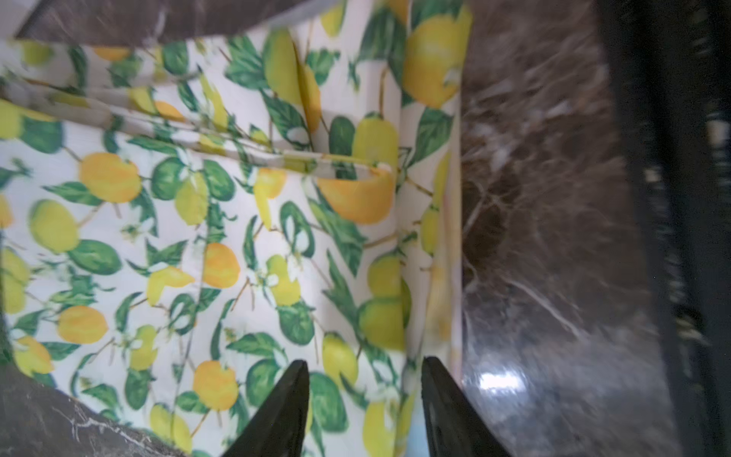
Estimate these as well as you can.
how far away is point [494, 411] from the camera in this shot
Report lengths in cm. about 12.3 cm
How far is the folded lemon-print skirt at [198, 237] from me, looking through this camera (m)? about 0.123 m
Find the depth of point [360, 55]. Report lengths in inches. about 3.3 in
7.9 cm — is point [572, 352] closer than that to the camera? no
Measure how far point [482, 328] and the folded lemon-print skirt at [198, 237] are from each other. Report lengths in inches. about 5.5 in
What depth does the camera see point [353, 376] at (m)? about 0.098 m
